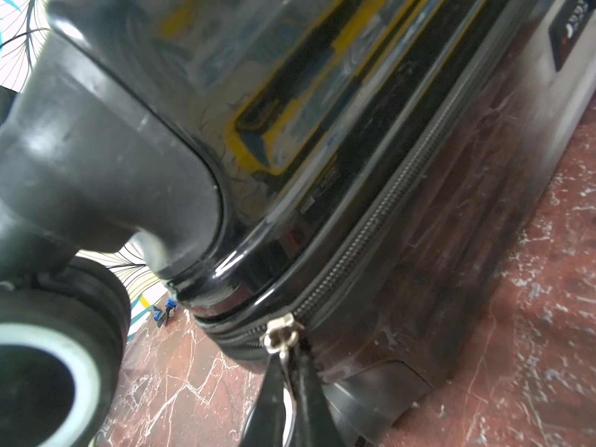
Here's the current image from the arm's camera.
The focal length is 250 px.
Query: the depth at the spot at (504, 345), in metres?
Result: Close to 0.149 m.
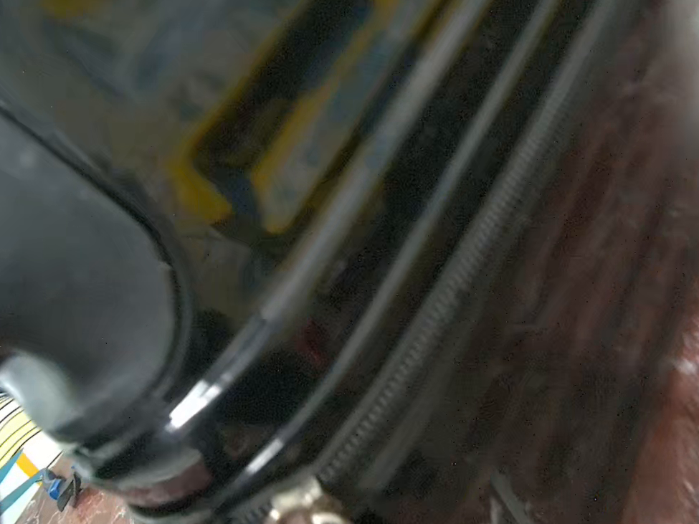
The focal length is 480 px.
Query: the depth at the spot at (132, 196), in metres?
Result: Close to 0.073 m.
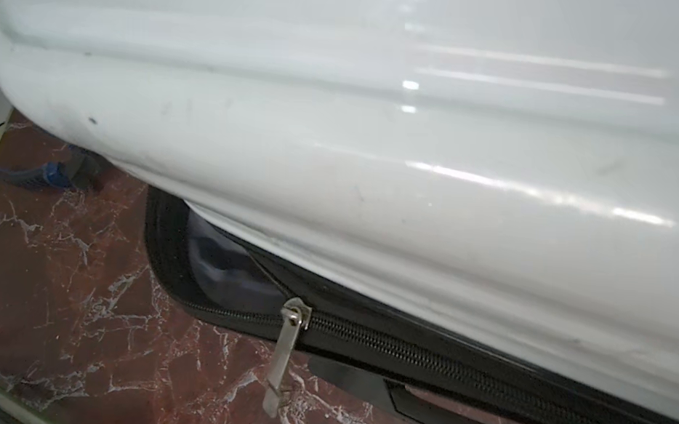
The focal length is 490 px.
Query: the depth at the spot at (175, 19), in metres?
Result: Close to 0.114 m.
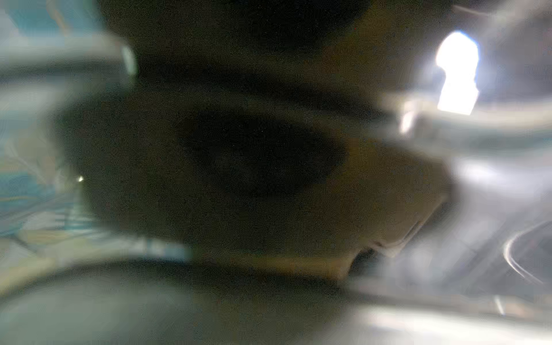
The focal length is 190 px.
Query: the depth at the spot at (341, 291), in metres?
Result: Close to 0.095 m.
